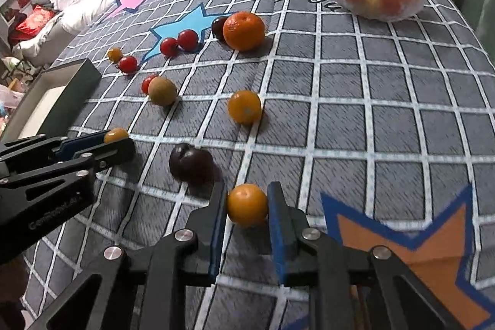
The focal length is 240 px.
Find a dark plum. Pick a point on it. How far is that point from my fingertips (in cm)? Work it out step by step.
Where the fingertips would meet: pixel (247, 196), depth ≈ 12.9 cm
Dark plum: pixel (190, 162), depth ≈ 13.7 cm
Ahead = object depth - fingertip depth = 13.7 - 12.9 = 0.8 cm
Right of the fingertips ≈ -3.4 cm
Down from the fingertips ≈ -1.8 cm
Total distance = √(ahead² + right² + down²) = √(0.8² + (-3.4)² + (-1.8)²) = 3.9 cm
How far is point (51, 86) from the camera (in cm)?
32.6
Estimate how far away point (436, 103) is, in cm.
13.4
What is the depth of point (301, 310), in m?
0.093
